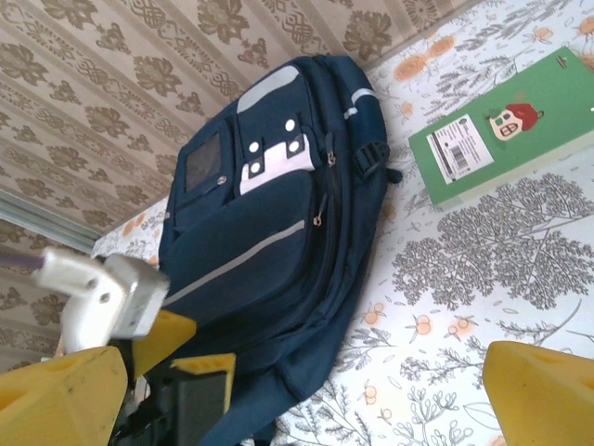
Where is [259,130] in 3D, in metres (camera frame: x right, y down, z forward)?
(-0.054, -0.122, 0.482)

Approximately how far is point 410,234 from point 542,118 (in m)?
0.140

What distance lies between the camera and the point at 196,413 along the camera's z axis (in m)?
0.233

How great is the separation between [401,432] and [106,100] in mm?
605

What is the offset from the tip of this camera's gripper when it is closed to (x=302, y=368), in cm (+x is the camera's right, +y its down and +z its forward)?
(0.1, 8.3, 20.2)

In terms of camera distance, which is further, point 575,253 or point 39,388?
point 575,253

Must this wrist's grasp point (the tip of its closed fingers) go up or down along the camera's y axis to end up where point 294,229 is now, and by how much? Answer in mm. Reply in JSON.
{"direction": "up", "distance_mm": 30}

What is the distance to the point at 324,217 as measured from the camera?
0.348m

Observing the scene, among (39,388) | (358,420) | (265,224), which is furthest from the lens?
(265,224)

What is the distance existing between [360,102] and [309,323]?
0.242 m

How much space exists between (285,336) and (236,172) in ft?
0.819

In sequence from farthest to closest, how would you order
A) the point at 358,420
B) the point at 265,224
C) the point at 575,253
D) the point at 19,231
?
the point at 19,231 → the point at 265,224 → the point at 358,420 → the point at 575,253

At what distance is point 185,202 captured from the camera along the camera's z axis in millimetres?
530

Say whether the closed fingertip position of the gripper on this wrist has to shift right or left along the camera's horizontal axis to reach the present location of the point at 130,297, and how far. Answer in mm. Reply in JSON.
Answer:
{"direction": "left", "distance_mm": 98}

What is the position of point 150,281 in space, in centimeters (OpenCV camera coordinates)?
(-8.9, 3.5, 21.5)

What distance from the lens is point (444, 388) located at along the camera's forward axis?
258 millimetres

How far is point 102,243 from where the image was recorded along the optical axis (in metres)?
0.804

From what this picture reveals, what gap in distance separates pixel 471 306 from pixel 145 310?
229mm

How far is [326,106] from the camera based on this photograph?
43.0cm

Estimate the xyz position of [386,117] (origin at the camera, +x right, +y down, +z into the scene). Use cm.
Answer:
(10.2, -12.3, 42.5)

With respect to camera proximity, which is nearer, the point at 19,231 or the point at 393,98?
the point at 393,98

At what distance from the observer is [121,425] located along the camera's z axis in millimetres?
205

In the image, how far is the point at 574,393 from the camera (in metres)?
0.065

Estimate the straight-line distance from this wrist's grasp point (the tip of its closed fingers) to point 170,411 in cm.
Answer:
17.2

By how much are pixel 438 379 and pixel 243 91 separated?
0.475 m

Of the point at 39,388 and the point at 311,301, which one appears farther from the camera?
the point at 311,301

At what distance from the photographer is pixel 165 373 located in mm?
232
